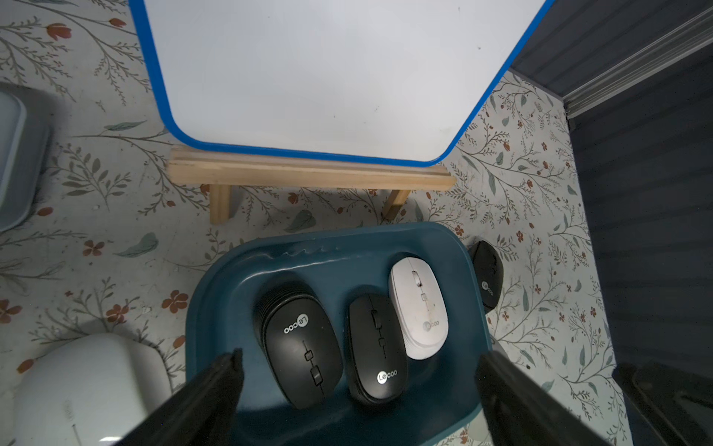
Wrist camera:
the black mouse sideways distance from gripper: Left by 4.5 cm
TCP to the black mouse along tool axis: 7.9 cm
